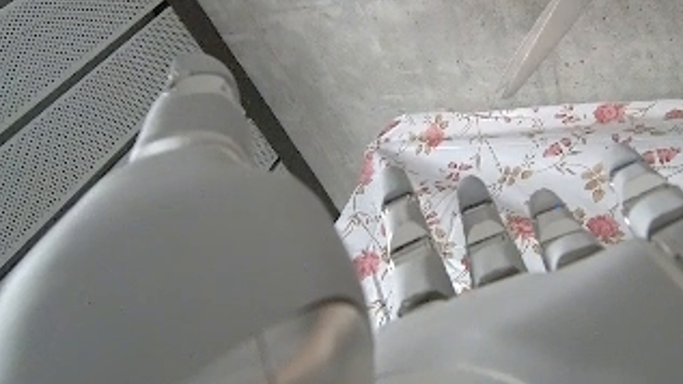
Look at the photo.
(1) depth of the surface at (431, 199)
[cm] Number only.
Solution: 93.9
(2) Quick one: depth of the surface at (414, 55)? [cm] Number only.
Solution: 119.0
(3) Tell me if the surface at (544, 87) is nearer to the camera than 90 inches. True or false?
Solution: True.
